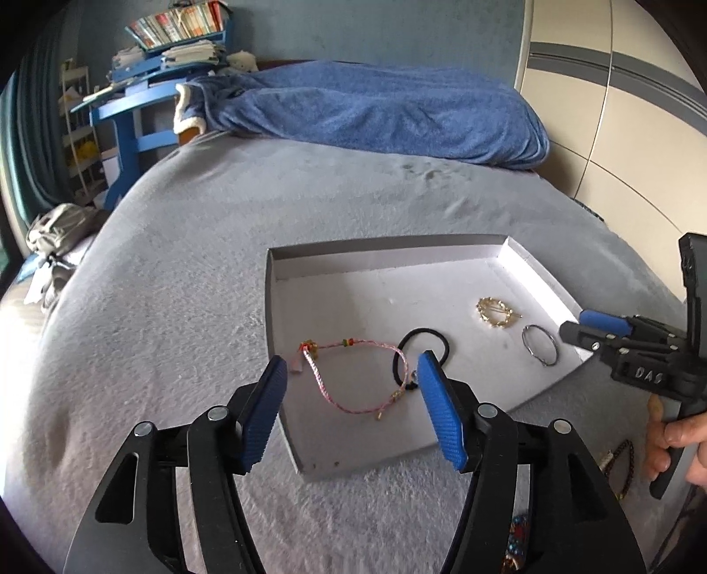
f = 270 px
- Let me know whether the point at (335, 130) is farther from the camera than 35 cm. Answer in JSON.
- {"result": true}
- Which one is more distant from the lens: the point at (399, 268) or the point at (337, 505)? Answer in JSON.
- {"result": "point at (399, 268)"}
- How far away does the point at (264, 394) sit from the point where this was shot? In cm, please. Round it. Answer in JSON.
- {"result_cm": 8}
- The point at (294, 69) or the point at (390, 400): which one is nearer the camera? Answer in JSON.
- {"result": "point at (390, 400)"}
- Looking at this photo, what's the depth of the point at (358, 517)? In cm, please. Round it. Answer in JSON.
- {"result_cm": 12}
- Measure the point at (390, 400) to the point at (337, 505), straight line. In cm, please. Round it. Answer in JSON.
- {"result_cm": 8}
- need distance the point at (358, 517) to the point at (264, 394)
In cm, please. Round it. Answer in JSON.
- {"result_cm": 11}
